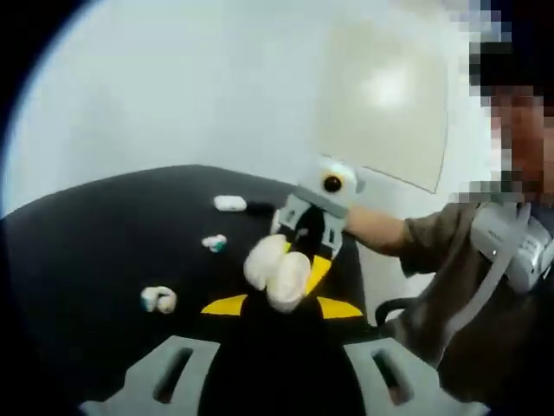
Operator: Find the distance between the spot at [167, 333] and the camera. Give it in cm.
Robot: About 8.9cm from the camera.
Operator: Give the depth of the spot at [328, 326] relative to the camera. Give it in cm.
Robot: Somewhere near 7.1cm.
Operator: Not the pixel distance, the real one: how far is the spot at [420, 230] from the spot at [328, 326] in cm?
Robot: Straight line: 35.9cm.
